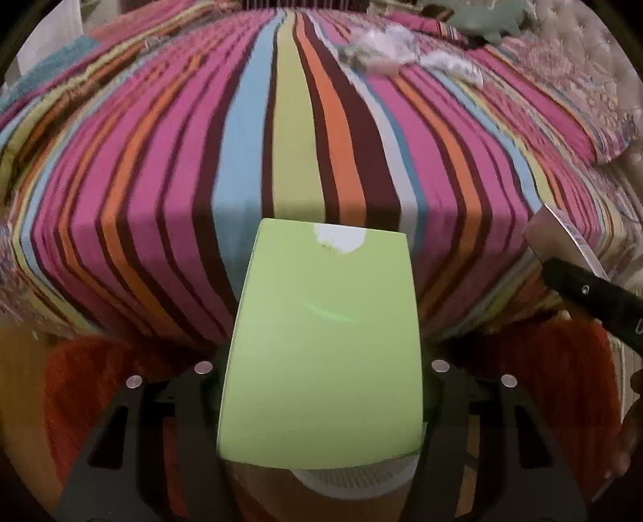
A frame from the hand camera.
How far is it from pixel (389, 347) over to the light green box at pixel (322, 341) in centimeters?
2 centimetres
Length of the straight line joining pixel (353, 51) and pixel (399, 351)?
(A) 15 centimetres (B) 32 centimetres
B
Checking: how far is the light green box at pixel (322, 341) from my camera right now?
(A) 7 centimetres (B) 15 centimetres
A
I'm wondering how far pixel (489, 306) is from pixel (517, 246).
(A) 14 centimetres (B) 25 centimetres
A
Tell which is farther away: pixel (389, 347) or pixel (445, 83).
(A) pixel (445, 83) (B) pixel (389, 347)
A
